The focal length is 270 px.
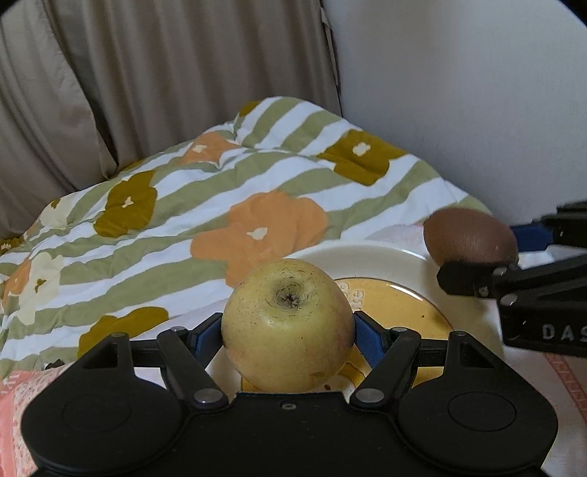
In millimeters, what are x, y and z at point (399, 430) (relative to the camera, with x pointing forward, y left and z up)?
(48, -25, -39)

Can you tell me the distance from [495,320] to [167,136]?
123.7cm

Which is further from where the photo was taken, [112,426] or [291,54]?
[291,54]

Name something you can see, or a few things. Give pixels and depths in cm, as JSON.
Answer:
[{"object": "cream-rimmed yellow ceramic plate", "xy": [371, 259], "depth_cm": 21.4}, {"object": "round yellow apple", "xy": [288, 325], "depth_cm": 11.1}]

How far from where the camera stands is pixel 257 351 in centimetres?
11.2

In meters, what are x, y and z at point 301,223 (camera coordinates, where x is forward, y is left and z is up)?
(0.547, -0.024, 0.062)

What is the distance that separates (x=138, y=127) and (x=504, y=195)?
1339mm

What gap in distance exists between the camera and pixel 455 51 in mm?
481

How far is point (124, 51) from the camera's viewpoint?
2.264 feet

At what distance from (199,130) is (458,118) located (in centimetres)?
101.5

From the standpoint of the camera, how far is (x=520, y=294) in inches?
2.81

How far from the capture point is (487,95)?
477 mm

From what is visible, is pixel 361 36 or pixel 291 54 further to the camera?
pixel 291 54

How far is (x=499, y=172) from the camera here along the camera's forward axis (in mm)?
566

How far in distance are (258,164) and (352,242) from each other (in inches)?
20.59

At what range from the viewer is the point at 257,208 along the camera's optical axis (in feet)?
1.977

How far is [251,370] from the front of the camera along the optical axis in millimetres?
116

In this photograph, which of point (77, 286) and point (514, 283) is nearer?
point (514, 283)
